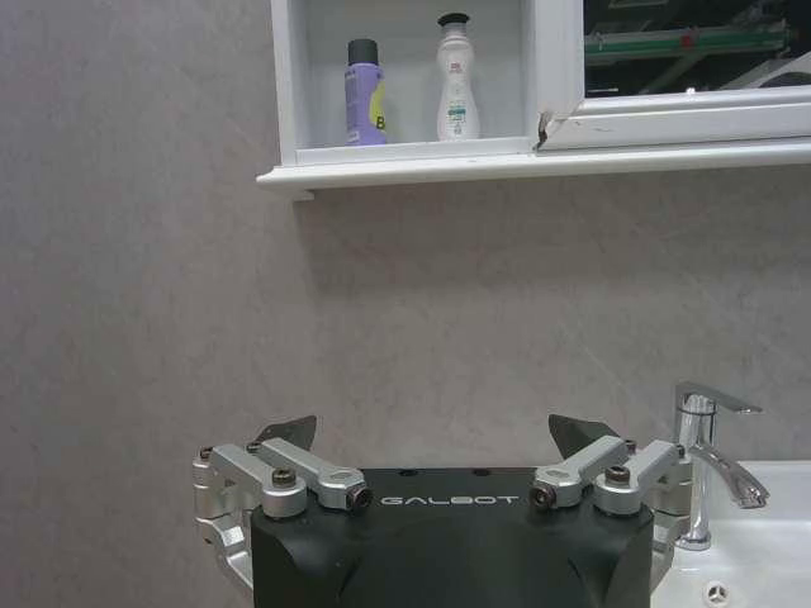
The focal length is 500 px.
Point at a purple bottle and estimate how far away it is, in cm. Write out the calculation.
Pixel: (365, 93)
Edges: (363, 39), (366, 144)
Apparent span = √((366 − 363)² + (144 − 39)²) = 105 px
Real span ≈ 11.4 cm
Depth = focal length × real span / apparent span = 500 × 11.4 / 105 = 54.3 cm
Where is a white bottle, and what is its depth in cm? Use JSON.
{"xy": [456, 77], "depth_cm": 55.8}
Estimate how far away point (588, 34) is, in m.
0.557
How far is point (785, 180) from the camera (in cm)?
60.3
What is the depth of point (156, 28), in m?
0.645
